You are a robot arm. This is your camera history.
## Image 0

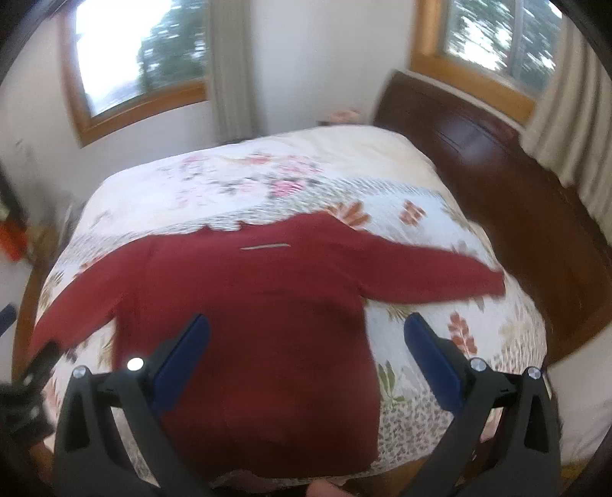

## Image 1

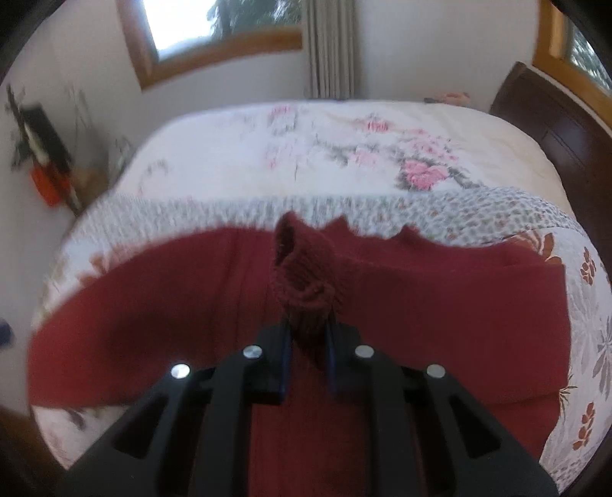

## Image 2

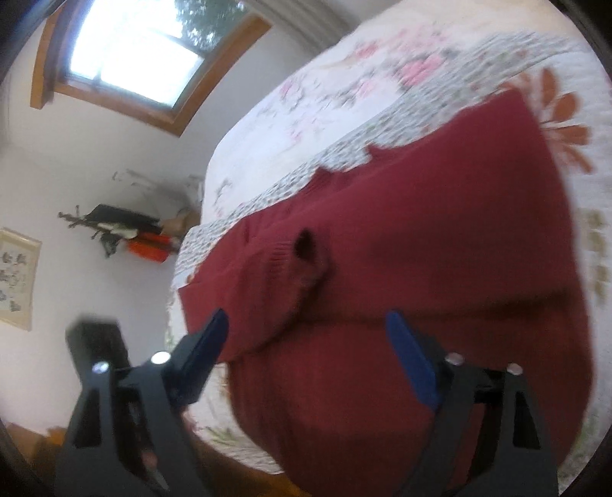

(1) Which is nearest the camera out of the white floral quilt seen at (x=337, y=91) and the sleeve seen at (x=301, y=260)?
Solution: sleeve
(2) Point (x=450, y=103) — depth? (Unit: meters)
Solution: 0.220
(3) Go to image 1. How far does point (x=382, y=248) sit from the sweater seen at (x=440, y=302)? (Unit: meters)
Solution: 0.111
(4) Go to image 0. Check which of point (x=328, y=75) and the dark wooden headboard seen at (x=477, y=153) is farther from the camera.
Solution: point (x=328, y=75)
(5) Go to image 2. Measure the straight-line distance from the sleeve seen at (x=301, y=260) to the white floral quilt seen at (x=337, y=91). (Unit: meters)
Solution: 0.730
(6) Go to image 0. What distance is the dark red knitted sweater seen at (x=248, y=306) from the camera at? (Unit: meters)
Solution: 0.347
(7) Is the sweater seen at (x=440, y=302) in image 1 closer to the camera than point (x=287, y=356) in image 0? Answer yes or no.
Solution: Yes
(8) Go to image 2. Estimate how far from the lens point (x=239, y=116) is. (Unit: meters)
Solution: 1.718
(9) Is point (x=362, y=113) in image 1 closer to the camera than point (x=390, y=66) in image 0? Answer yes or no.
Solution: Yes
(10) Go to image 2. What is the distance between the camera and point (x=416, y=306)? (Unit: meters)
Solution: 0.153
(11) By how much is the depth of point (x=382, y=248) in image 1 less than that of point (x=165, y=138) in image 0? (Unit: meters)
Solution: 1.278
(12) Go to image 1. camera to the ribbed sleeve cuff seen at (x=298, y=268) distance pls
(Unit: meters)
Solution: 0.105
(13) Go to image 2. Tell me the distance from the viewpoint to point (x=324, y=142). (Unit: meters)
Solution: 0.630
